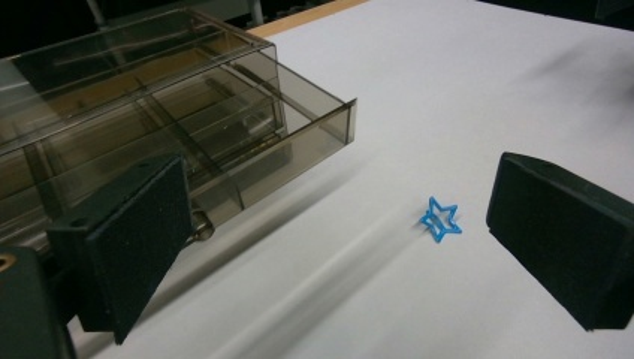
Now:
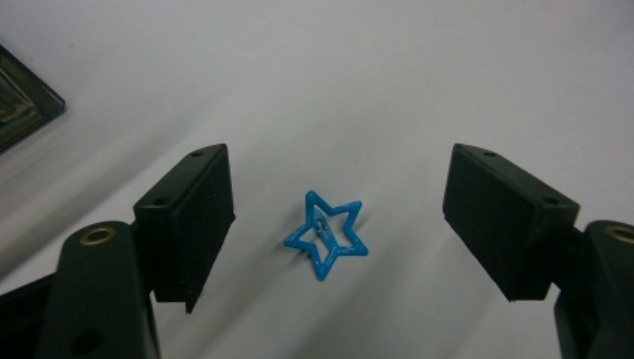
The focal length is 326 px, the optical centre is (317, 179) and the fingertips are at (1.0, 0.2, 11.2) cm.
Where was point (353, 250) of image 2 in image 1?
[453, 230]
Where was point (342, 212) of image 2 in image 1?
[447, 210]
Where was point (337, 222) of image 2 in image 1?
[444, 215]
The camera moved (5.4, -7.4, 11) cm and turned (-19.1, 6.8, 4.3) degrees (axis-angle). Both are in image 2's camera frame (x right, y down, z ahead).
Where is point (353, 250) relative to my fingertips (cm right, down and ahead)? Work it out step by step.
Match in image 1: (453, 230)
Lens distortion: small
Without the rotation = (453, 230) rotated by (19.1, -6.8, -4.3) degrees = (409, 112)
Shift in y = 112 - 250 = -138 px
Pixels from centre = 112 - 179 = -67 px
Depth = (focal length * move down - pixels from centre * move ahead) / shift = (326 * (-7.4) - (-67) * 11) / (-138) = (-2412.4 - (-737)) / (-138) = -1675.4 / (-138) = 12.1 cm
Right of the camera = (x - centre x) * depth / focal length = (353 - 317) * 12.1 / 326 = 1.3 cm
Down from the camera = (y - centre y) * depth / focal length = (250 - 179) * 12.1 / 326 = 2.6 cm
From the fingertips = (right, down, depth) - fingertips = (1.3, 2.6, 12.1) - (1.0, 0.2, 11.2) = (0.3, 2.4, 0.9) cm
Between the fingers? no
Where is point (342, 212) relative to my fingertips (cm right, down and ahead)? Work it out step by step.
Match in image 1: (447, 210)
Lens distortion: small
Without the rotation = (447, 210) rotated by (19.1, -6.8, -4.3) degrees = (405, 92)
Shift in y = 92 - 212 = -120 px
Pixels from centre = 92 - 179 = -87 px
Depth = (focal length * move down - pixels from centre * move ahead) / shift = (326 * (-7.4) - (-87) * 11) / (-120) = (-2412.4 - (-957)) / (-120) = -1455.4 / (-120) = 12.1 cm
Right of the camera = (x - centre x) * depth / focal length = (342 - 317) * 12.1 / 326 = 0.9 cm
Down from the camera = (y - centre y) * depth / focal length = (212 - 179) * 12.1 / 326 = 1.2 cm
From the fingertips = (right, down, depth) - fingertips = (0.9, 1.2, 12.1) - (1.0, 0.2, 11.2) = (-0.1, 1.0, 0.9) cm
Between the fingers? maybe
